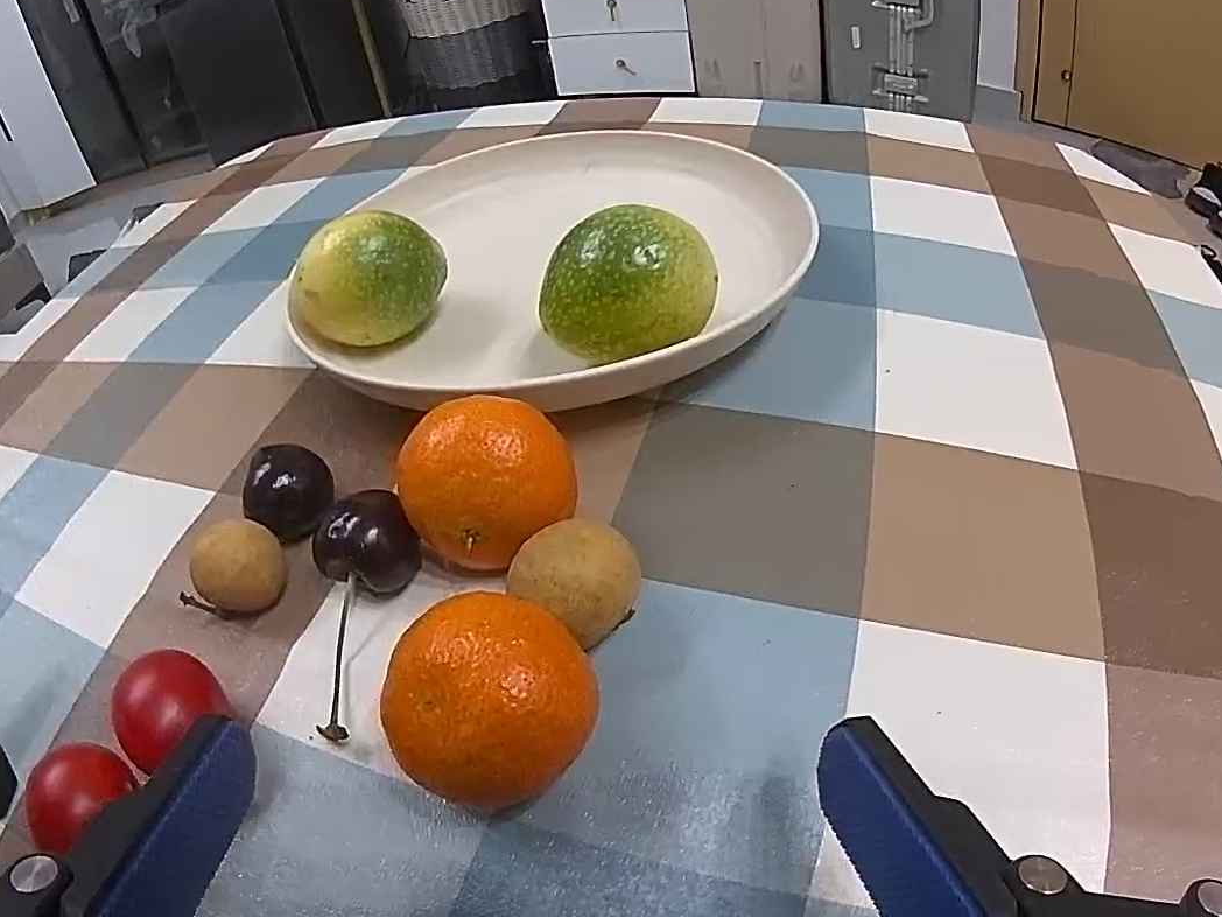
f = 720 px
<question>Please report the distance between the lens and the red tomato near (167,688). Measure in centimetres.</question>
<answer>13.0 centimetres.</answer>
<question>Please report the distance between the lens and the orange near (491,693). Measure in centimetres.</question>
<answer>12.2 centimetres.</answer>
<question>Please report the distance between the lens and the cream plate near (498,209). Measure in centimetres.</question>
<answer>31.2 centimetres.</answer>
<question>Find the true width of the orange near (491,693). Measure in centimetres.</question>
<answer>4.0 centimetres.</answer>
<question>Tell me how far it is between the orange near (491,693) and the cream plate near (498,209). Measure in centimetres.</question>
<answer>26.1 centimetres.</answer>
